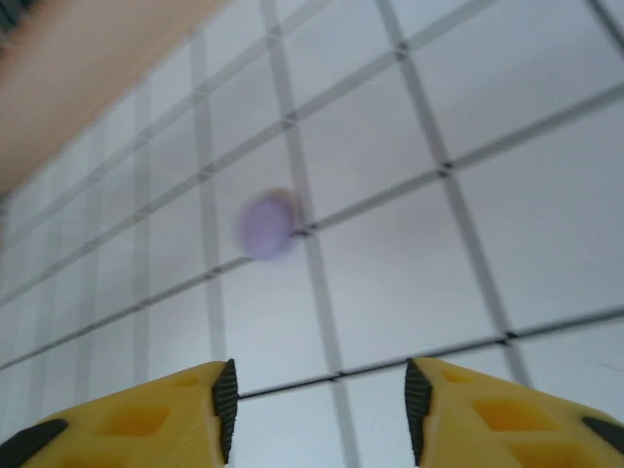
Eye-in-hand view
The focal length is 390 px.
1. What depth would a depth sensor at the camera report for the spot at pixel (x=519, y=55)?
around 22.0 cm
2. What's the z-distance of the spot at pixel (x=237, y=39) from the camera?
around 38.7 cm
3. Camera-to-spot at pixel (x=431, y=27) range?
around 25.9 cm
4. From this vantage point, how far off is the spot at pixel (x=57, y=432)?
around 6.0 cm
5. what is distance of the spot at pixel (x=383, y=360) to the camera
around 22.1 cm
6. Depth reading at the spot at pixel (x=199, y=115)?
around 39.1 cm
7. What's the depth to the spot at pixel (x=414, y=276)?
around 22.3 cm
